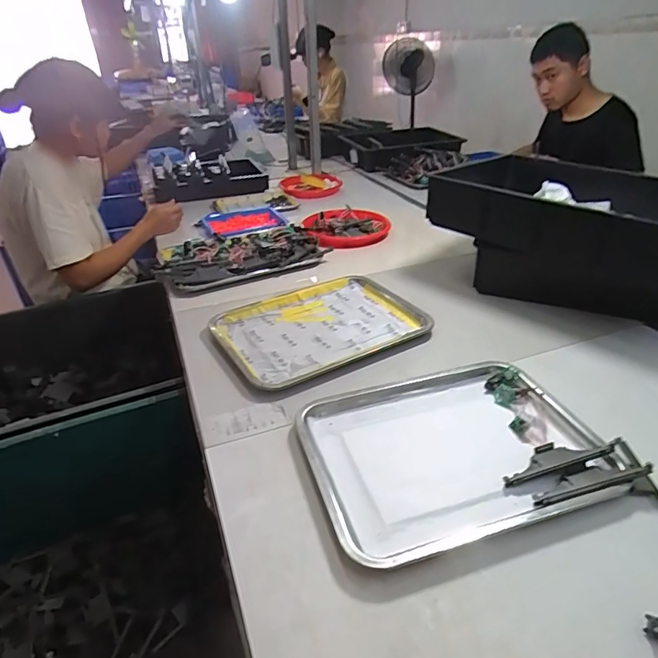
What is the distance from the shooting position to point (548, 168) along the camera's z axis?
1.135 metres

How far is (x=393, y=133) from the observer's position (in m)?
2.127

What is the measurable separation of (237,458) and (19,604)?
0.462 m

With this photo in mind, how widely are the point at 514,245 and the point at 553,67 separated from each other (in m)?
1.071

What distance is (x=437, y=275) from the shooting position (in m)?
1.041

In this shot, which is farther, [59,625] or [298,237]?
[298,237]

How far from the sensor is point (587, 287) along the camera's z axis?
0.876 m

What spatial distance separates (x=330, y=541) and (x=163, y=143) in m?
1.859

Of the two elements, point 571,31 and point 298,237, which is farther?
point 571,31

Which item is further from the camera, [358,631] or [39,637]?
[39,637]

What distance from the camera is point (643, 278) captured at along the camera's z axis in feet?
2.735

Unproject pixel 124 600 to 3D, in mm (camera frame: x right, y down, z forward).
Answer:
(-310, 413, 711)

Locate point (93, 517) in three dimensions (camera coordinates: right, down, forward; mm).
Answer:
(-410, 327, 813)

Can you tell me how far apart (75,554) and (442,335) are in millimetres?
761

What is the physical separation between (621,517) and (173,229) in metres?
1.214

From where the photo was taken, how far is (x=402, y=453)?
0.602 m

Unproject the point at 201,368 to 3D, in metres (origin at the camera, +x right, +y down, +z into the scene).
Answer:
(-0.217, 0.068, 0.795)

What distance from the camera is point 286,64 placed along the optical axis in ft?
6.490

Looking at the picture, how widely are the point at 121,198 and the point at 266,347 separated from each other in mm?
1554

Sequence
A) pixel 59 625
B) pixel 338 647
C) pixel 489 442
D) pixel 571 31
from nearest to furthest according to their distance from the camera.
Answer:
pixel 338 647 → pixel 489 442 → pixel 59 625 → pixel 571 31

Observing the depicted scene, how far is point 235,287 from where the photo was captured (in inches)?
40.13

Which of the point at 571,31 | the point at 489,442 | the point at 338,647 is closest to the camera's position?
the point at 338,647

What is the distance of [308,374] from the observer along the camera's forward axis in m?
0.721
